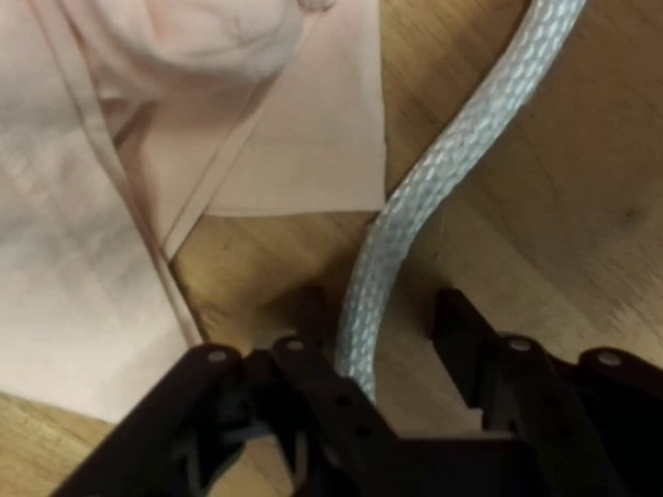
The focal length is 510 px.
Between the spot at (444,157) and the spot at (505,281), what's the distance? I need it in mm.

50 mm.

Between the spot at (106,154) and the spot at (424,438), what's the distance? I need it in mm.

99 mm.

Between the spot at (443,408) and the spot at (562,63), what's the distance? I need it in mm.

120 mm.

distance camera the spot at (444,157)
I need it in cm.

15.4 cm.

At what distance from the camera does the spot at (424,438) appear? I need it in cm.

9.7 cm.

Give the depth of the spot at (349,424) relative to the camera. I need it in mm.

90 mm.

